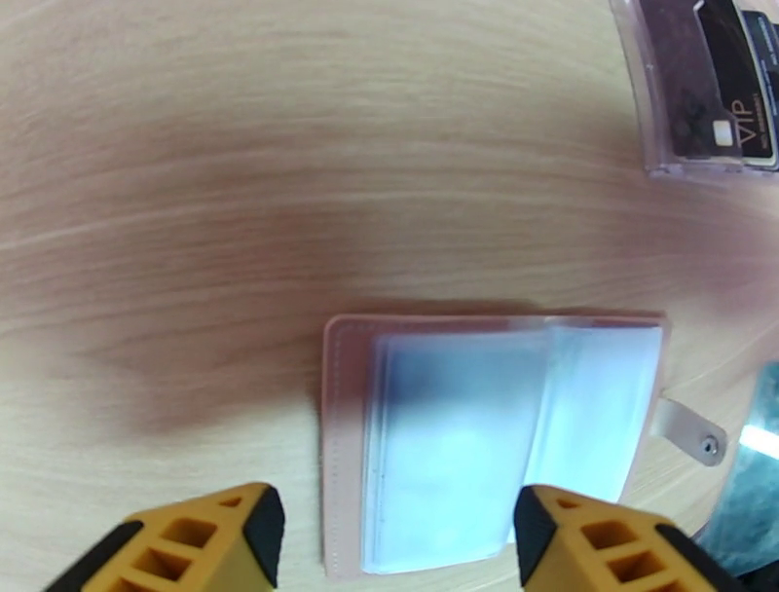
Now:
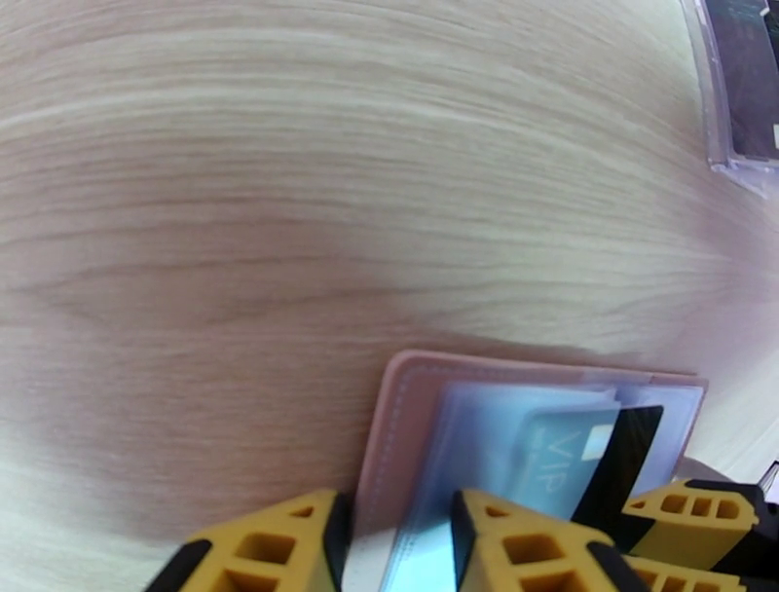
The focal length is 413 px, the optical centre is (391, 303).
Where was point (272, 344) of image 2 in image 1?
[259, 377]
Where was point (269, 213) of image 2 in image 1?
[246, 290]
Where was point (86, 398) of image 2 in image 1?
[135, 423]
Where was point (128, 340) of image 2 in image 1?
[162, 381]
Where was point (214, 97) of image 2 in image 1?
[197, 212]
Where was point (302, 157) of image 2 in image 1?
[263, 248]
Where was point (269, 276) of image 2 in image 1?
[252, 331]
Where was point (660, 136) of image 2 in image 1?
[583, 161]
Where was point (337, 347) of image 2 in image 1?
[305, 375]
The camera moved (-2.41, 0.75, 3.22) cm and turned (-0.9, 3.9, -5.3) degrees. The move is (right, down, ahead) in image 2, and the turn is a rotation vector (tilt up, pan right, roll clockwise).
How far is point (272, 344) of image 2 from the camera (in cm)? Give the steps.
Match in image 1: (259, 377)
Lens distortion: small
Without the rotation = (259, 377) rotated by (0.9, -3.9, 5.3) degrees = (221, 358)
Shift in x = 221 − 272 = -51 px
Pixels from centre = 221 − 391 = -170 px
Depth = (focal length × move right − pixels from centre × move ahead) / shift = (413 × (-2.41) − (-170) × 3.22) / (-51) = (-995.33 − (-547.4)) / (-51) = -447.93 / (-51) = 8.8 cm
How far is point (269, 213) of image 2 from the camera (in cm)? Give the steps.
Match in image 1: (246, 290)
Lens distortion: too large to triangulate
Estimated depth ≈ 7.4 cm
